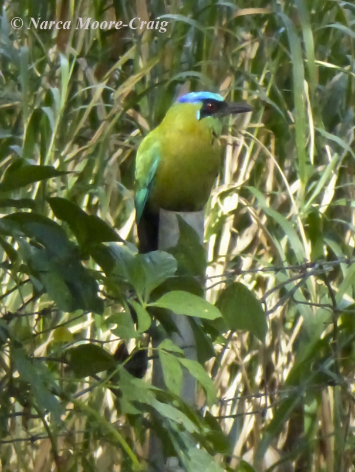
Does the gap between the lens and the broad green leaf seen at (299,95) exceed 2000mm? (yes/no) no
which of the spot at (16,222) and the spot at (74,8) does the camera see from farther away the spot at (74,8)
How far into the scene is the bird seen at (179,161), counting from the camera (millimeters)? about 1184mm
What is the distance between the camera and the spot at (130,139) (millimeters)? about 1276mm
depth of the spot at (172,163)
(Unit: millimeters) about 1182mm
